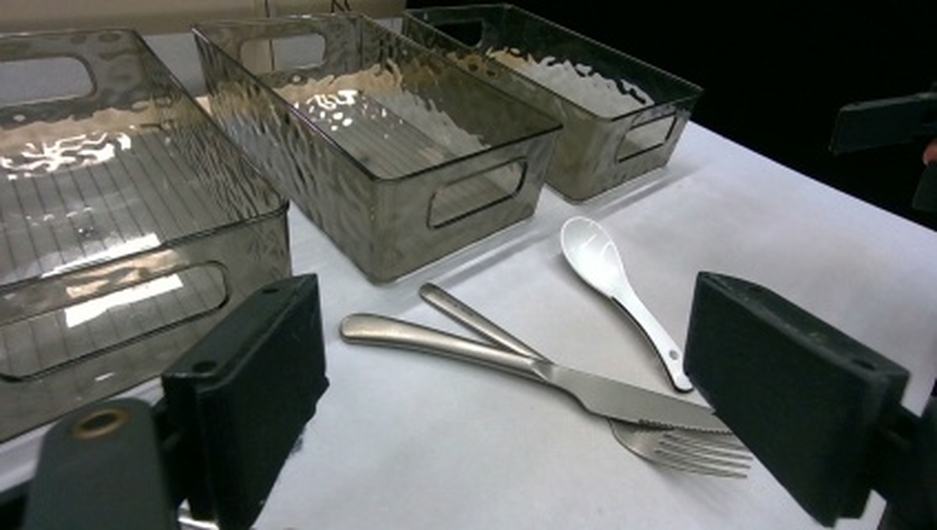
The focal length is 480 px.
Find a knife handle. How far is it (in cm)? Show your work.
Location: (365, 327)
Endpoints: (341, 323), (544, 366)
Apparent size = sqrt((544 - 341)^2 + (366 - 323)^2) = 208 px
Physical size ≈ 11.4 cm
Depth = focal length * physical size / apparent size = 480 * 11.4 / 208 = 26.3 cm
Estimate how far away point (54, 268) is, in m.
0.266
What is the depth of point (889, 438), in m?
0.060
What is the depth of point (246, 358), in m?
0.066
